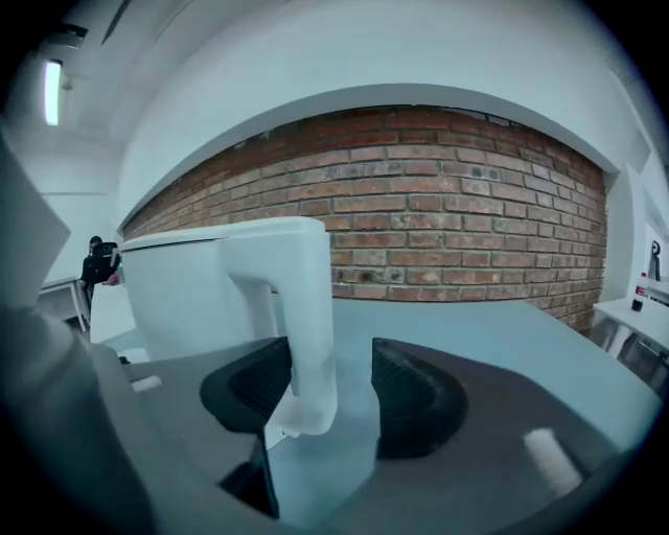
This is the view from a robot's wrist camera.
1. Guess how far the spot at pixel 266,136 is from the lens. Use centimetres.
The spot at pixel 266,136 sits about 53.5 cm away.
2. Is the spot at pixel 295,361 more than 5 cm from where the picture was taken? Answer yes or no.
yes
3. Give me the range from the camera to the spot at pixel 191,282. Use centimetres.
It's roughly 7.3 cm from the lens.
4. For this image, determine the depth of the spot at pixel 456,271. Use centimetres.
It's roughly 43.4 cm from the lens.
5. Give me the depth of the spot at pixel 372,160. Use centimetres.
45.5 cm or so.
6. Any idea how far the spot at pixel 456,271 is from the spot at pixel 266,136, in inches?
That's roughly 35.0 in.
